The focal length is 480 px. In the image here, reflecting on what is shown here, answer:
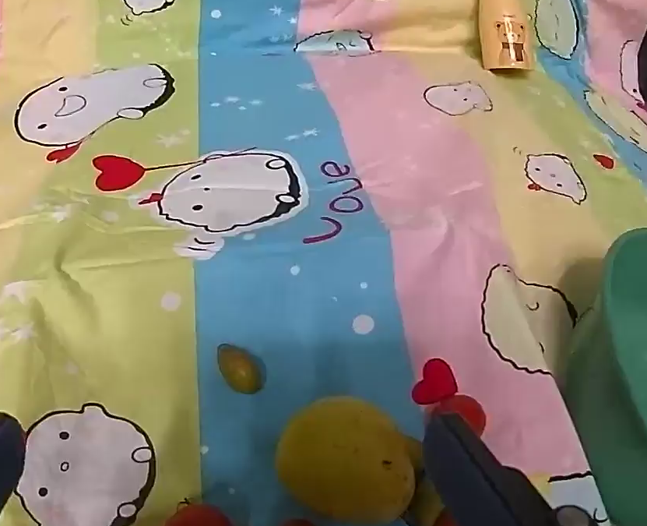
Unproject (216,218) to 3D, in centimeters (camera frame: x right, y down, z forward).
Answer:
(-6.8, -2.9, 29.7)

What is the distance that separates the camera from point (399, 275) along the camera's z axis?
0.29 meters

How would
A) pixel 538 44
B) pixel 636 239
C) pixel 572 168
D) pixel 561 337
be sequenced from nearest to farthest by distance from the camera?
pixel 636 239 → pixel 561 337 → pixel 572 168 → pixel 538 44

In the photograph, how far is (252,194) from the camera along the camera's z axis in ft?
1.06

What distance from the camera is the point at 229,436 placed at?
9.04 inches

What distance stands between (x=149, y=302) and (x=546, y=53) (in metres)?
0.66

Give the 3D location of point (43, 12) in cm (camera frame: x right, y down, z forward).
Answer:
(-31.2, -30.3, 43.5)

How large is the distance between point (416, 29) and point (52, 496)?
0.62 metres

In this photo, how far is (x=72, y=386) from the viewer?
219mm

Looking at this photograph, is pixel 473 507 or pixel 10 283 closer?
pixel 473 507

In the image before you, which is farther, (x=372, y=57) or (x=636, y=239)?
(x=372, y=57)

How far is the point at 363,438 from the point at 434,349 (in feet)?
0.33

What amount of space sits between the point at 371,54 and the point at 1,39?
1.454 ft

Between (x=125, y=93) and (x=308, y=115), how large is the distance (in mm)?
180

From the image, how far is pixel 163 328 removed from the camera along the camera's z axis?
25.4 centimetres

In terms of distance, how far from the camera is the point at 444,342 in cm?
27.2

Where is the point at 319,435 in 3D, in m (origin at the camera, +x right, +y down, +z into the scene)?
(0.000, 0.069, 0.185)

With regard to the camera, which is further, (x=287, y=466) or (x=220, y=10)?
(x=220, y=10)

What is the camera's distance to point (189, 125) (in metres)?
0.40

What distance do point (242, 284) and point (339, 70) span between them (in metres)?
0.31

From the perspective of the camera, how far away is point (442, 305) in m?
0.28

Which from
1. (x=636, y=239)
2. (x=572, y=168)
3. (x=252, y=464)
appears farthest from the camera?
(x=572, y=168)

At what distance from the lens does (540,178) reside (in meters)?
0.40
